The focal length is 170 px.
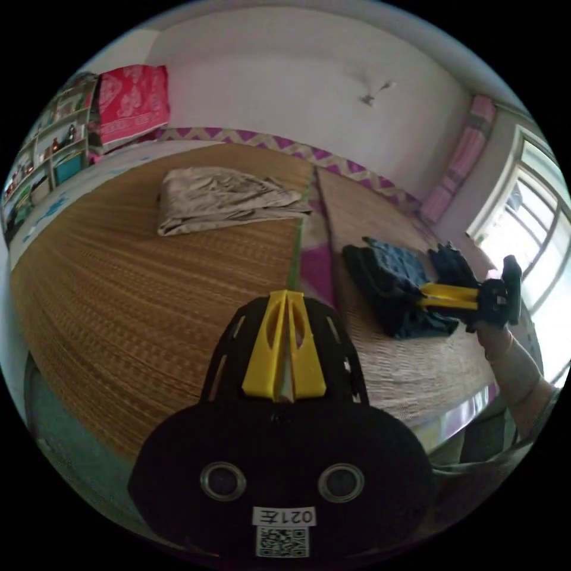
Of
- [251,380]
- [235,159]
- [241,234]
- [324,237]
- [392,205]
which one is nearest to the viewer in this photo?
[251,380]

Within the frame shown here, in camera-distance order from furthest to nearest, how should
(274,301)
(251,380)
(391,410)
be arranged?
(391,410), (274,301), (251,380)

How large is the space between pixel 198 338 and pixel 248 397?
0.602 ft

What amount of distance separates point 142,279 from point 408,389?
53.8 cm

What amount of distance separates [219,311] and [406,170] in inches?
87.17

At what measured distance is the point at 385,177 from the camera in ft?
4.67

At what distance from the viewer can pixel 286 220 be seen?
446 millimetres

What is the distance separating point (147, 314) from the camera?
0.20m

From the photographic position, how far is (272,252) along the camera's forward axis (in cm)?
35.3

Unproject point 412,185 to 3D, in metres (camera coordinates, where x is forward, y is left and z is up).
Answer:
(1.395, -1.410, 1.195)

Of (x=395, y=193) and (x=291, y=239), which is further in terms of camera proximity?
(x=395, y=193)

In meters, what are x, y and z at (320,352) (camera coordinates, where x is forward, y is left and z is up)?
(0.077, -0.015, -0.030)

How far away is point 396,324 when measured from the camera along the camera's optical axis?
0.30 metres

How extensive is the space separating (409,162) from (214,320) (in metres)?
2.26

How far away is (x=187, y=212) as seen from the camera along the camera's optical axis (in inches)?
11.32

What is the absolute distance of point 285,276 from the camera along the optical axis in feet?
1.06

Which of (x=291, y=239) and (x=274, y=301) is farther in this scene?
(x=291, y=239)

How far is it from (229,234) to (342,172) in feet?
5.68

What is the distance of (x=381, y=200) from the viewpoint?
125.0 centimetres

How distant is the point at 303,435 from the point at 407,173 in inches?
89.15

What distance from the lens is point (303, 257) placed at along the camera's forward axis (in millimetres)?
414

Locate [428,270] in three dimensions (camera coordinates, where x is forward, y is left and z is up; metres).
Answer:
(0.620, -0.645, 0.090)

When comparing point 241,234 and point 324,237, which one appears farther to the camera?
point 324,237
